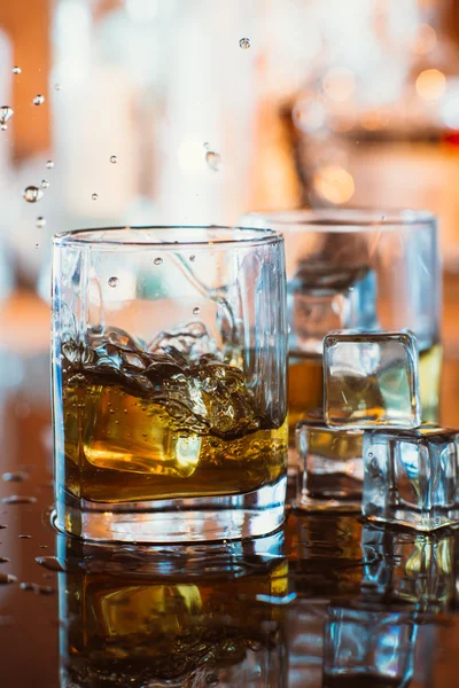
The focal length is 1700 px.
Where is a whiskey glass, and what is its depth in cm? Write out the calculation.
Location: (169, 383)
Endpoints: (169, 227), (169, 541)
Apparent span = 541 - 227 = 314 px
Real span ≈ 9.8 cm
Distance = focal length × real span / apparent span = 1700 × 9.8 / 314 = 53.1 cm
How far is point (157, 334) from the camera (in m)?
0.56
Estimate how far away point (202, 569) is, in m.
0.51
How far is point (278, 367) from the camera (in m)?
0.54
